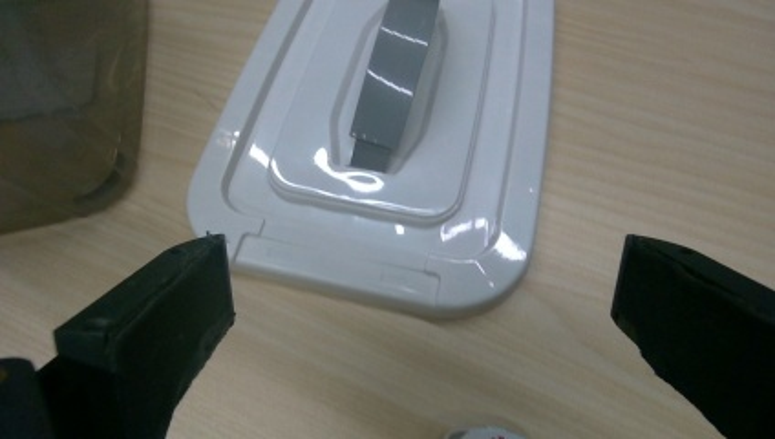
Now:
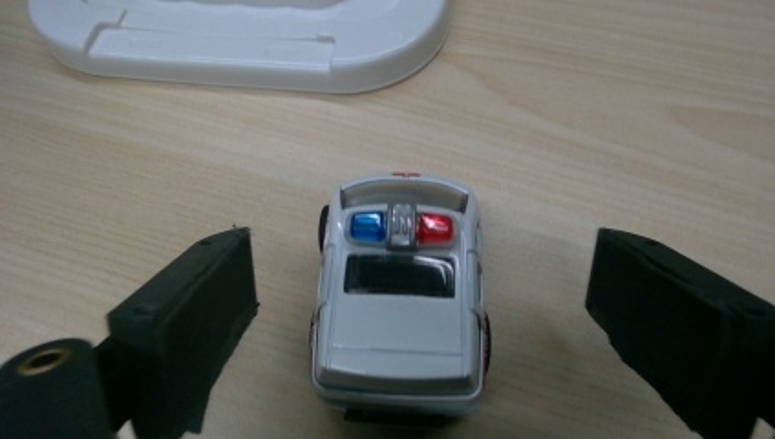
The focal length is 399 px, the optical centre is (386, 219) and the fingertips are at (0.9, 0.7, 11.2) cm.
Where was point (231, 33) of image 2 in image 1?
[351, 253]
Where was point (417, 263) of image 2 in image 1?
out of view
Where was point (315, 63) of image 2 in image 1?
[423, 295]
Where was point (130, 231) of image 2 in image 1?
[271, 434]
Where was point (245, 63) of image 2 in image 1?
[364, 288]
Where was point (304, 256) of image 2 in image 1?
out of view
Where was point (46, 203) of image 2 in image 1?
[203, 397]
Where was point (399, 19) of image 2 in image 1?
[490, 265]
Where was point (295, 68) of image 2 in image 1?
[405, 299]
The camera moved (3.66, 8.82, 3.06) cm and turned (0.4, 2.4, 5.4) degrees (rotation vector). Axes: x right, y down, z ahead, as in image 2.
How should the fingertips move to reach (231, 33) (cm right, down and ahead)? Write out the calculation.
Match in image 1: (351, 253)
Lens distortion: small
With the camera's turn undone = (351, 253) rotated by (-0.4, -2.4, -5.4) degrees = (338, 260)
Shift in y = 260 − 33 = 227 px
Pixels from centre = 260 − 219 = 41 px
Depth = (focal length × move down − pixels from centre × move ahead) ÷ shift = (399 × 8.82 − 41 × 3.06) ÷ 227 = (3519.18 − 125.46) ÷ 227 = 3393.72 ÷ 227 = 15.0 cm
Right of the camera = (x − centre x) × depth ÷ focal length = (231 − 386) × 15.0 ÷ 399 = -5.8 cm
Down from the camera = (y − centre y) × depth ÷ focal length = (33 − 219) × 15.0 ÷ 399 = -7.0 cm
Offset = (right, down, depth) − fingertips = (-5.8, -7.0, 15.0) − (0.9, 0.7, 11.2) = (-6.7, -7.7, 3.8) cm
If I closed now, would that point be between the fingertips? no
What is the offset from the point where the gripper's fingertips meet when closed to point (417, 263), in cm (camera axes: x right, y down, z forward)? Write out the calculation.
Match in image 1: out of view, so can't triangulate
Depth ≈ 9.6 cm
Right of the camera = (x − centre x) × depth ÷ focal length = (417 − 386) × 9.6 ÷ 399 = 0.7 cm
Down from the camera = (y − centre y) × depth ÷ focal length = (263 − 219) × 9.6 ÷ 399 = 1.1 cm
Offset = (right, down, depth) − fingertips = (0.7, 1.1, 9.6) − (0.9, 0.7, 11.2) = (-0.2, 0.4, -1.6) cm
If I closed now, would that point be between the fingertips? yes
